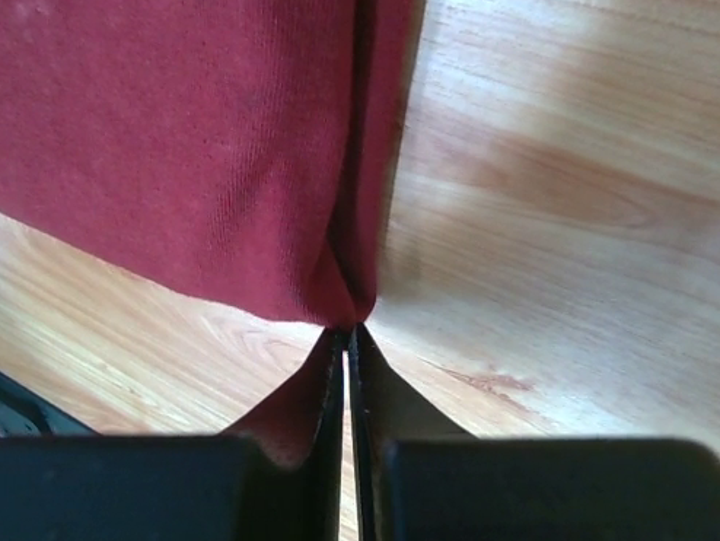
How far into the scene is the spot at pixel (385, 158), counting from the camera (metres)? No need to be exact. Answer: 0.12 m
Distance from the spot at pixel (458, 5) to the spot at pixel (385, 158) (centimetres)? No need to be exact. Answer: 3 cm
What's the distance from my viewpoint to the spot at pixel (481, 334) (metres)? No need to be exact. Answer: 0.14 m
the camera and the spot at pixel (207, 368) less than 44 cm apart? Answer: yes
